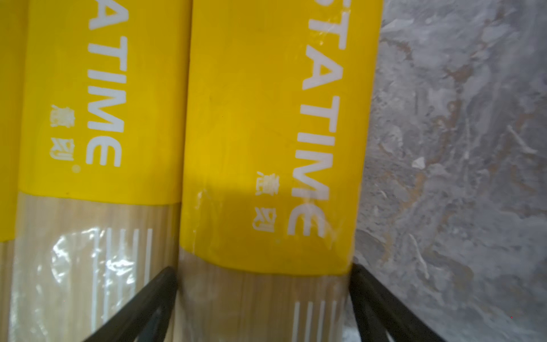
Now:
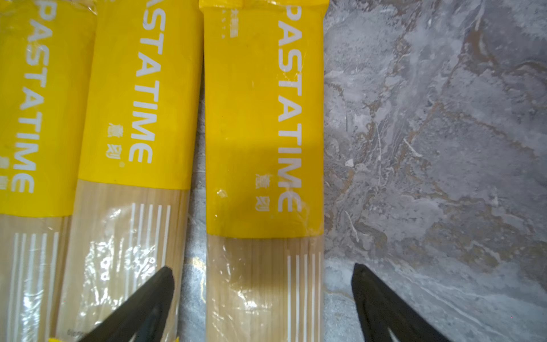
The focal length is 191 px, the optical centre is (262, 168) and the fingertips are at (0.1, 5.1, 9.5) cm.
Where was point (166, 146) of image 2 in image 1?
[142, 140]
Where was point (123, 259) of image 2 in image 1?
[86, 313]
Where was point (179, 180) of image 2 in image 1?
[165, 191]
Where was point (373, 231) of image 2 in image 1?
[451, 264]
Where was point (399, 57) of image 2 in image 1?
out of view
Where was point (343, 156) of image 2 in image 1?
[409, 152]
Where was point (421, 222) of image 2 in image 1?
[529, 252]
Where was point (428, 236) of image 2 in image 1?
[538, 273]
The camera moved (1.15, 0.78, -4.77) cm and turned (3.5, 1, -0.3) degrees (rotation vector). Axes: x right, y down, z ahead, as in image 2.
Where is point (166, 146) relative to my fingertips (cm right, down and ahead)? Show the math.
Same point in image 1: (142, 140)
Lens distortion: small
With the camera's turn undone = (142, 140) rotated by (-3.5, -1, 0.3) degrees = (138, 151)
Shift in x = 138 − 166 = -28 px
Pixels from centre = 138 − 262 = -124 px
Depth = (focal length × move right − pixels from centre × move ahead) ÷ shift = (191 × 1.15 − (-124) × (-4.77)) ÷ (-28) = (219.65 − 591.48) ÷ (-28) = -371.83 ÷ (-28) = 13.3 cm
Right of the camera = (x − centre x) × depth ÷ focal length = (166 − 262) × 13.3 ÷ 191 = -6.7 cm
Down from the camera = (y − centre y) × depth ÷ focal length = (146 − 168) × 13.3 ÷ 191 = -1.5 cm
From the fingertips = (right, down, depth) − fingertips = (-6.7, -1.5, 13.3) − (0.1, 5.1, 9.5) = (-6.8, -6.6, 3.8) cm
Between the fingers? no
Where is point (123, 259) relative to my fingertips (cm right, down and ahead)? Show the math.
Same point in image 1: (86, 313)
Lens distortion: small
With the camera's turn undone = (86, 313) rotated by (-3.5, -1, 0.3) degrees = (70, 334)
Shift in y = 334 − 259 = 75 px
Pixels from centre = 334 − 168 = 166 px
Depth = (focal length × move down − pixels from centre × move ahead) ÷ shift = (191 × 0.78 − 166 × (-4.77)) ÷ 75 = (148.98 − (-791.82)) ÷ 75 = 940.8 ÷ 75 = 12.5 cm
Right of the camera ≈ -9.1 cm
Down from the camera ≈ 5.5 cm
From the fingertips = (right, down, depth) − fingertips = (-9.1, 5.5, 12.5) − (0.1, 5.1, 9.5) = (-9.2, 0.4, 3.0) cm
Between the fingers? no
